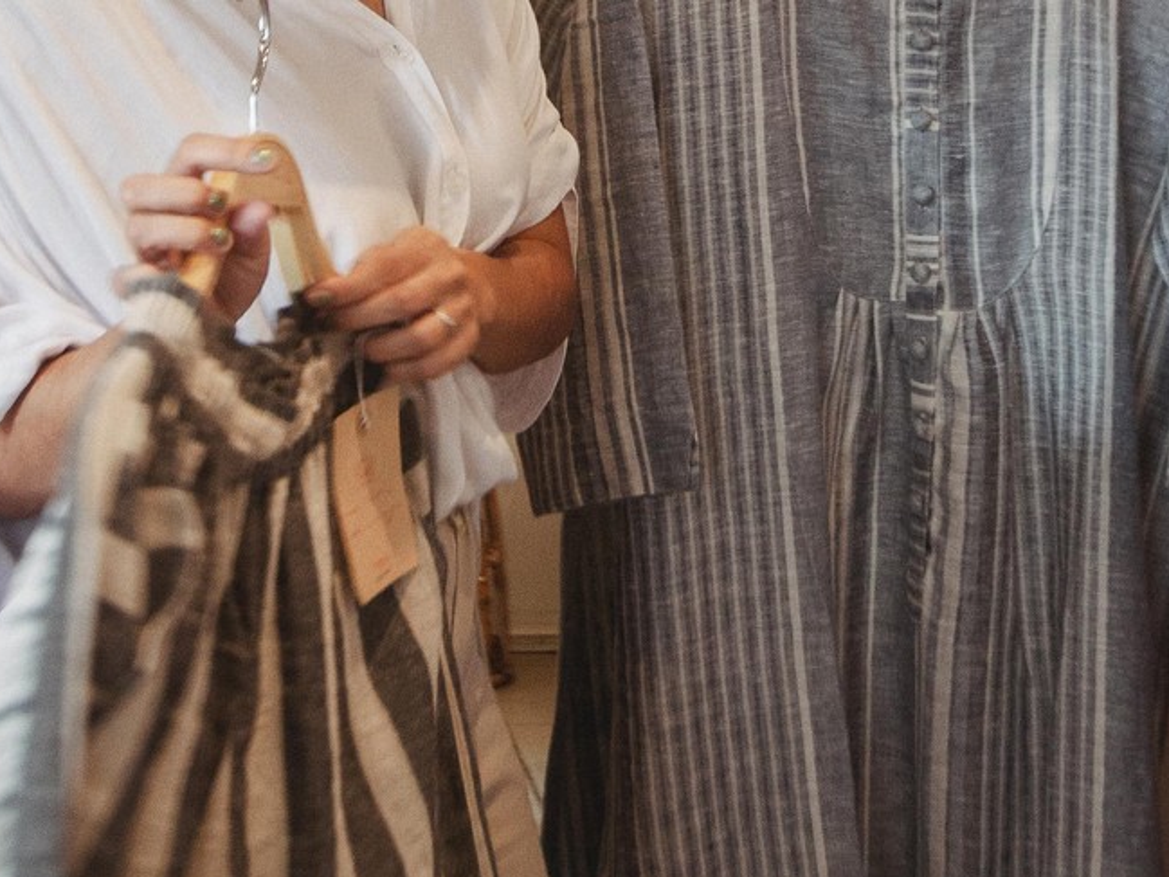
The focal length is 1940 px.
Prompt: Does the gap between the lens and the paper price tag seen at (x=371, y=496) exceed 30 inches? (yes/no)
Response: yes

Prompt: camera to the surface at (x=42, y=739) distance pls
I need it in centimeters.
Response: About 79.4 centimeters.

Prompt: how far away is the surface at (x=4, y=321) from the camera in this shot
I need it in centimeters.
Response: It's roughly 114.5 centimeters from the lens.

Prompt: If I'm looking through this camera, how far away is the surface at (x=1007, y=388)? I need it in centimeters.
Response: Somewhere near 151.0 centimeters.

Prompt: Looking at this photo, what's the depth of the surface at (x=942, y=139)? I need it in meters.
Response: Roughly 1.509 meters.

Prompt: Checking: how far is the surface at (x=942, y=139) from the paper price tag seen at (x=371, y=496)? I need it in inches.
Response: 24.6 inches or so.

